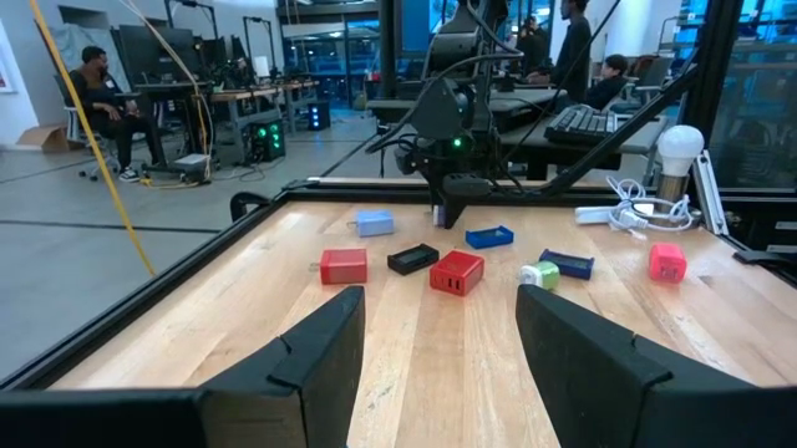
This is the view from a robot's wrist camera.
Q: If this photo were flipped left-to-right, would the pink-red plug block at (668, 259) be to the left or right of the pale blue block at (375, 219)?
A: left
Q: If I add a logo on one half, which half makes it overlap the pink-red plug block at (668, 259), left or right?
A: right
